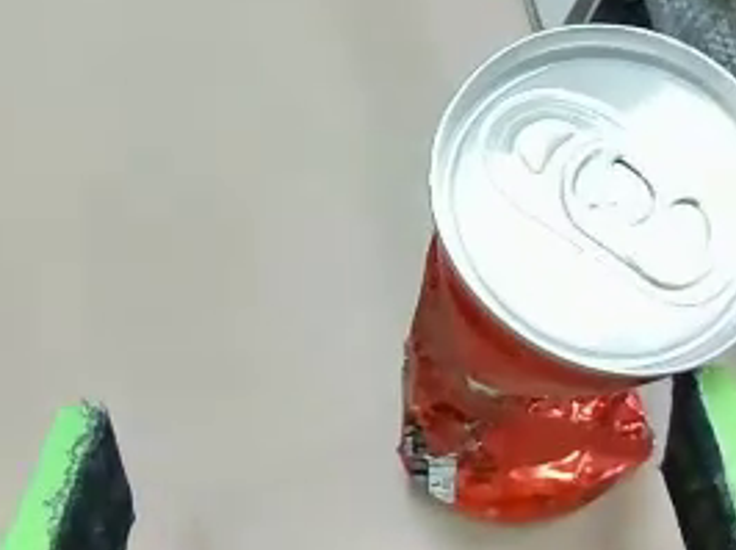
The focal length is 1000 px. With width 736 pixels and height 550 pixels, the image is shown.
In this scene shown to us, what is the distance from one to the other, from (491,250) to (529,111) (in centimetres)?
2.2

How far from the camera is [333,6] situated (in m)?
0.310

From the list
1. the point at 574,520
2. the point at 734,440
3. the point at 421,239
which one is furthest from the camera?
the point at 421,239

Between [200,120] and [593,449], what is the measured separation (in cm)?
15.8

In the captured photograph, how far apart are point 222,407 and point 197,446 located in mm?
12

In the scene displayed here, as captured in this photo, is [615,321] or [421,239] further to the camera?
[421,239]

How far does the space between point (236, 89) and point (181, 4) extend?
4.4 centimetres

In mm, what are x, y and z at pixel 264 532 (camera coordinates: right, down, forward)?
(-24, 64, 241)

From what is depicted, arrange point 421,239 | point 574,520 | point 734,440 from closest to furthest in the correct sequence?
point 734,440, point 574,520, point 421,239

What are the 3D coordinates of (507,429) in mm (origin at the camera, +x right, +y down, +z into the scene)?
(28, 30, 194)

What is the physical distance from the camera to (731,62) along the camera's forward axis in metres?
0.202

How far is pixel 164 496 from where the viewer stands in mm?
248

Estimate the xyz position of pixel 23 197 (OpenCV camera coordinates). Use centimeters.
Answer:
(-10.5, -2.3, 29.4)

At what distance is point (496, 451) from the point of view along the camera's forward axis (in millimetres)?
204

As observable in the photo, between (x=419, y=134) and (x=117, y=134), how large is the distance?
93 mm

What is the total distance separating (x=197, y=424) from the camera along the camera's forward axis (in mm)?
255

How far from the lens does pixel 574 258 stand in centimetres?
13.2

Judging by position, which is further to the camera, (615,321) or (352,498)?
(352,498)

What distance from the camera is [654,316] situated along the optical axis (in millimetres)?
129

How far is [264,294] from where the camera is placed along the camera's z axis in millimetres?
269

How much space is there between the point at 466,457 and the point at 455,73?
129 millimetres

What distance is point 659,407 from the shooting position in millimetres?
241
